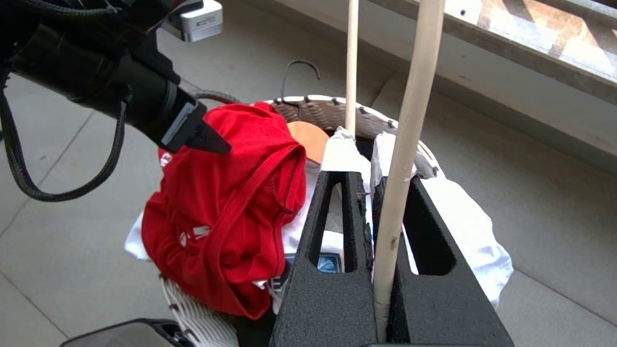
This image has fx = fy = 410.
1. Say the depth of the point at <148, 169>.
37.1 in
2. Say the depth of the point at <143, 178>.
37.0 in
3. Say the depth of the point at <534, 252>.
28.0 in
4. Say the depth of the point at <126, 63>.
11.4 in
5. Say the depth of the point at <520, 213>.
28.8 in
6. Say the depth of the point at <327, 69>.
35.7 in
